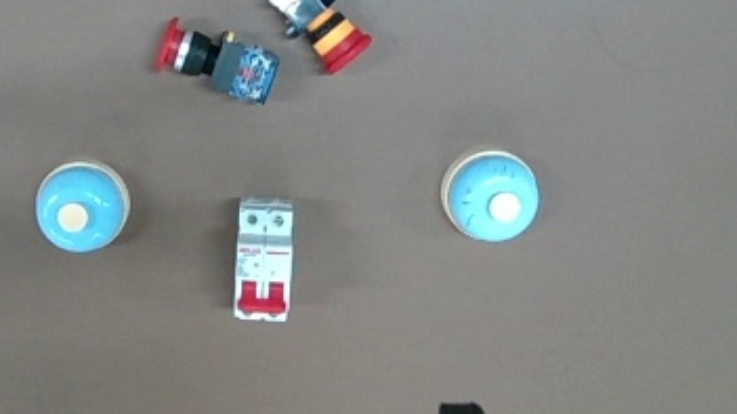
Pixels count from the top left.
- In the camera view, which way is the circuit breaker @ (263, 259) from the outer bell @ (490, 196): left or right?
A: left B: right
- A
- With fingers that open to 5 inches, is the outer bell @ (490, 196) too wide for the gripper to close around it?
A: Yes B: No
- B
- Is the circuit breaker @ (263, 259) less broad than 3 inches?
A: Yes B: No
- A
- To bring the outer bell @ (490, 196) over to the circuit breaker @ (263, 259), does the robot need to move it down or up in the image?
A: down B: up
- A
